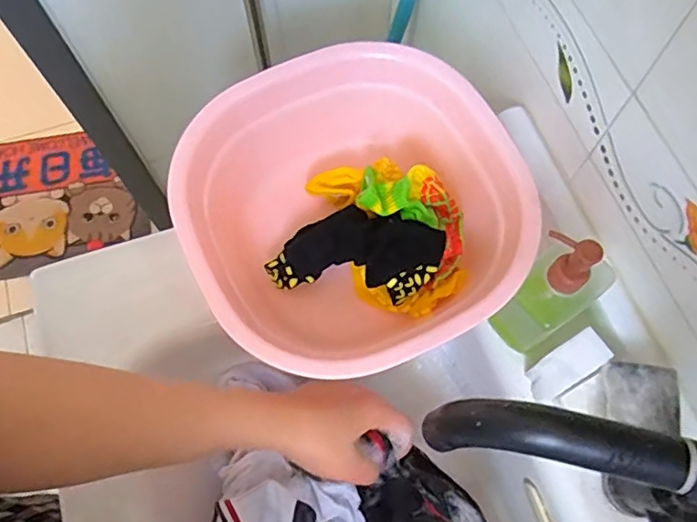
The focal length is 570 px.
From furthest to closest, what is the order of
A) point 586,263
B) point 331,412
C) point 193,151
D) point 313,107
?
1. point 313,107
2. point 193,151
3. point 331,412
4. point 586,263

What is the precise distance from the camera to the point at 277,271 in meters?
0.501

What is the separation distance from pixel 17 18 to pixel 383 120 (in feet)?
1.698

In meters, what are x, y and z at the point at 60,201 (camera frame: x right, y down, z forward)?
(-0.749, -0.156, 1.476)

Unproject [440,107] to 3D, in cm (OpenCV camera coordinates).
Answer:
(8.7, -14.5, 53.5)

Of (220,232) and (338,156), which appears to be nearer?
(220,232)

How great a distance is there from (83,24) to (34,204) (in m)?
0.861

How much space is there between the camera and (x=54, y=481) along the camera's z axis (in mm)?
359

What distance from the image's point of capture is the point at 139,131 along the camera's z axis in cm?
90.2

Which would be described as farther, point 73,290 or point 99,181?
point 99,181

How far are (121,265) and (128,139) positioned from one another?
429mm

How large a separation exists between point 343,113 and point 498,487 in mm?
399

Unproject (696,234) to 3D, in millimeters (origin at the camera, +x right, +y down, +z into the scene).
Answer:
(242, -18, 394)

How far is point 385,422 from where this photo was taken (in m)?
0.448

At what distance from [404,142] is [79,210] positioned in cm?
118.6

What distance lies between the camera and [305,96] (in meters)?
0.524

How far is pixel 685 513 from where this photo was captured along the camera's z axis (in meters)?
0.379

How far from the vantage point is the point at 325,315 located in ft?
1.730

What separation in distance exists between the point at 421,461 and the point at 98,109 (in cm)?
70.3

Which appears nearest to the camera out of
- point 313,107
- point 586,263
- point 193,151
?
point 586,263

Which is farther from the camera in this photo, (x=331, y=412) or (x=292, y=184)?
(x=292, y=184)

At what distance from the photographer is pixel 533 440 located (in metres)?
0.247

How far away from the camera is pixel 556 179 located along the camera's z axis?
546 mm
